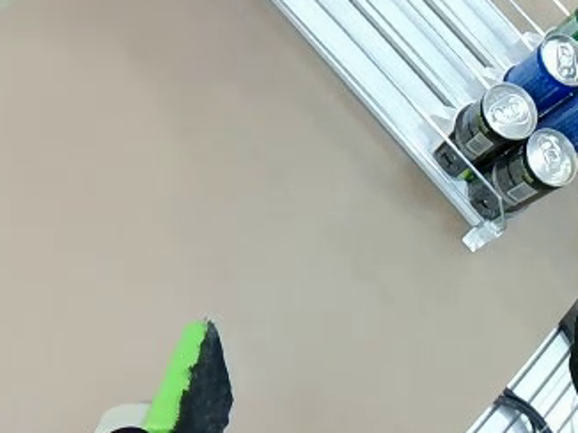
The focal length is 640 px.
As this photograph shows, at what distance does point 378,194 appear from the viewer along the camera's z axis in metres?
0.605

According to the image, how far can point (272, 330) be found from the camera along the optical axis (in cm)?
55.5

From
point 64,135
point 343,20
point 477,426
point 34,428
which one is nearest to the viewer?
point 34,428

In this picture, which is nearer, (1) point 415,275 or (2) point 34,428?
(2) point 34,428

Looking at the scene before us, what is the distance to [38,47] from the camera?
1.877 feet

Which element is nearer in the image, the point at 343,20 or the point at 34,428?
the point at 34,428

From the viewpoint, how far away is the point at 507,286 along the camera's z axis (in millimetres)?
608

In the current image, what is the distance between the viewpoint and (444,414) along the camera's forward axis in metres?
0.565

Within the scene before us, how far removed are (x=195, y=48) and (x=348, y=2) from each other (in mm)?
170

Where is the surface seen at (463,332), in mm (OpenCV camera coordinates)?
(163, 112, 588)

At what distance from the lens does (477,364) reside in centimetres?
58.3

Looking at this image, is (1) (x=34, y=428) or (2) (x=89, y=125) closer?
(1) (x=34, y=428)

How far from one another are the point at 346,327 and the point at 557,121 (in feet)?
0.881

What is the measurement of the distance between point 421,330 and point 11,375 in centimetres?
36.6

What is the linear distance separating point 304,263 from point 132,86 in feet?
0.750

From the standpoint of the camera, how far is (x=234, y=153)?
23.12 inches

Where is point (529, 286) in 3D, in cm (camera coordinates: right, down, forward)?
(23.9, 7.4, 61.4)

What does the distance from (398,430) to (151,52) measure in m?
0.419

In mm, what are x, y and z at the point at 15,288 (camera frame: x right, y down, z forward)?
(-236, 65, 519)

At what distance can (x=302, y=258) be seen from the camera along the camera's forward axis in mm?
576

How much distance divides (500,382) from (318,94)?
1.087ft

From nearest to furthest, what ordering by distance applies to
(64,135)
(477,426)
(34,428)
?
(34,428)
(64,135)
(477,426)

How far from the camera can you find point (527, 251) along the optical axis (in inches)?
24.53
